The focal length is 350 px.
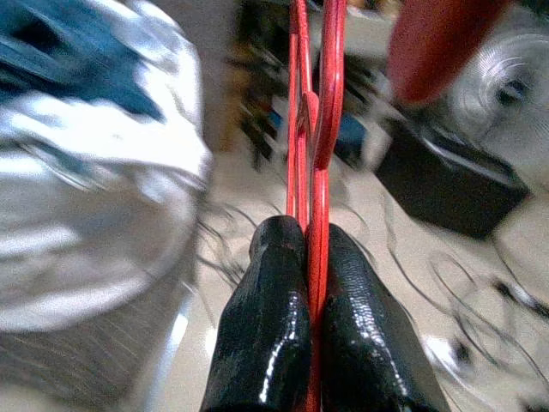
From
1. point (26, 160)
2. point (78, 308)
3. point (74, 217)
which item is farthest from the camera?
point (78, 308)

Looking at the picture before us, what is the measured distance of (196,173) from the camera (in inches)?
13.05

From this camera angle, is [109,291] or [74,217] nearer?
[74,217]

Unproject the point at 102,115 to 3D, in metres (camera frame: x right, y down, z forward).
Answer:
(-0.139, -0.070, 0.282)

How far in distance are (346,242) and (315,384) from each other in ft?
0.096

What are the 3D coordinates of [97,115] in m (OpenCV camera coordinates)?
(-0.142, -0.069, 0.280)

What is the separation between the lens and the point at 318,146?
0.071m

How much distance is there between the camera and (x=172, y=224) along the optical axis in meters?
0.519

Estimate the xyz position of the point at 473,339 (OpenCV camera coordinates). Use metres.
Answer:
(0.653, 0.453, 1.139)

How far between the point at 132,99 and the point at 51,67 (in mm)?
65

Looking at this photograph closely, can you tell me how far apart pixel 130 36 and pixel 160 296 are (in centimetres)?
36.9

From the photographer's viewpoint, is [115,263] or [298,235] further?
[115,263]

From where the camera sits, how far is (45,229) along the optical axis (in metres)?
0.342

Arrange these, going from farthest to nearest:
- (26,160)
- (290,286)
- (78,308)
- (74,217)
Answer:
(78,308), (74,217), (26,160), (290,286)

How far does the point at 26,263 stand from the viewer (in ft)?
1.184

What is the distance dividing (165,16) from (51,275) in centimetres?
33.3

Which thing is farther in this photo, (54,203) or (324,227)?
(54,203)

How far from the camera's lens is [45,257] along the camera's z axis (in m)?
0.368

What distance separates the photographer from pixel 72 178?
10.55 inches

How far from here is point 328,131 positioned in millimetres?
69

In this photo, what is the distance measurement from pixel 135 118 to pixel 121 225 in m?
0.160

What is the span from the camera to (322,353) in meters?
0.064

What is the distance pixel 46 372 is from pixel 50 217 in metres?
0.219
